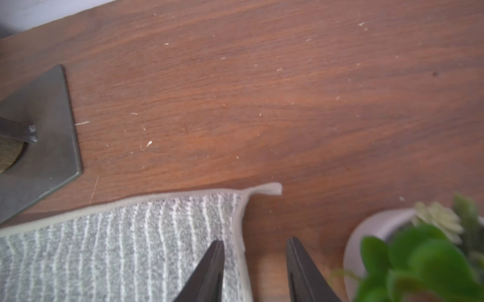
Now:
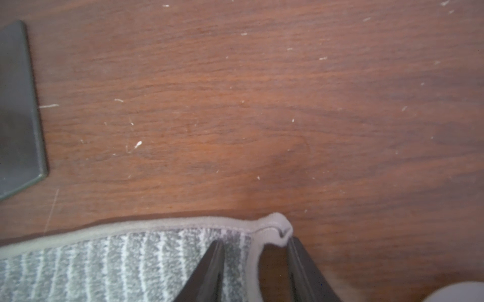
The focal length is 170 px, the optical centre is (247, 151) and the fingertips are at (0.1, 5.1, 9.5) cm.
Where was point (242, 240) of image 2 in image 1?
[234, 199]
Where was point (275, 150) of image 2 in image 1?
[248, 136]
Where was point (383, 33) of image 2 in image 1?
[320, 48]
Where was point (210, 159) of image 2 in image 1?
[202, 148]
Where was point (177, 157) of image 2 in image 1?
[177, 149]
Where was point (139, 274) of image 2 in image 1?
[158, 229]
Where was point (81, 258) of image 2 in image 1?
[117, 219]
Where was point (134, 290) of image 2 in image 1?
[155, 241]
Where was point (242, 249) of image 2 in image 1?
[234, 206]
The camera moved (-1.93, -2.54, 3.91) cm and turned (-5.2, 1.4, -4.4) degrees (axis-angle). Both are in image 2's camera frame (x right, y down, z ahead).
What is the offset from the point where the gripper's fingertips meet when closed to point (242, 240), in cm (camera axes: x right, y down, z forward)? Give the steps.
In image 1: (234, 199)
Lens distortion: small
Without the rotation = (234, 199) rotated by (5.2, -1.4, 4.4) degrees = (227, 182)
Shift in y = 182 − 240 = -58 px
Pixels from centre = 182 − 151 = 31 px
Depth = (focal length × move down − pixels from centre × move ahead) ÷ shift = (170 × (-2.54) − 31 × 3.91) ÷ (-58) = (-431.8 − 121.21) ÷ (-58) = -553.01 ÷ (-58) = 9.5 cm
Right of the camera ≈ -0.3 cm
Down from the camera ≈ 4.7 cm
From the fingertips = (right, down, depth) − fingertips = (-0.3, 4.7, 9.5) − (0.1, 5.1, 9.5) = (-0.4, -0.4, 0.0) cm
Between the fingers? yes
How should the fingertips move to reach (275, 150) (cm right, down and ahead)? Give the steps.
In image 1: (248, 136)
Lens distortion: small
Without the rotation = (248, 136) rotated by (5.2, -1.4, 4.4) degrees = (246, 120)
Shift in y = 120 − 150 = -30 px
Pixels from centre = 120 − 151 = -31 px
Depth = (focal length × move down − pixels from centre × move ahead) ÷ shift = (170 × (-2.54) − (-31) × 3.91) ÷ (-30) = (-431.8 − (-121.21)) ÷ (-30) = -310.59 ÷ (-30) = 10.4 cm
Right of the camera = (x − centre x) × depth ÷ focal length = (275 − 247) × 10.4 ÷ 170 = 1.7 cm
Down from the camera = (y − centre y) × depth ÷ focal length = (150 − 151) × 10.4 ÷ 170 = -0.1 cm
From the fingertips = (right, down, depth) − fingertips = (1.7, -0.1, 10.4) − (0.1, 5.1, 9.5) = (1.6, -5.2, 0.9) cm
Between the fingers? no
